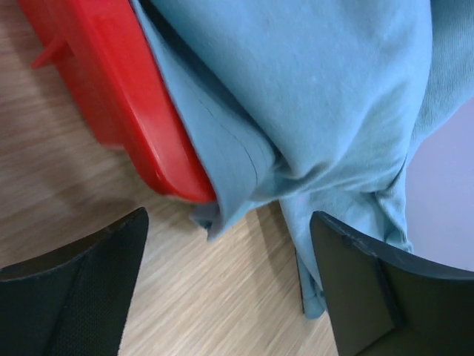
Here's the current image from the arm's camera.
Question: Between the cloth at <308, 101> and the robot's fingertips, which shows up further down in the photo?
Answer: In the photo, the robot's fingertips appear further down.

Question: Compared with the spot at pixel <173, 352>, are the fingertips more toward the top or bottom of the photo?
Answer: The fingertips are closer to the top edge than the spot at pixel <173, 352>.

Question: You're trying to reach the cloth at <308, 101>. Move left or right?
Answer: Should be right.

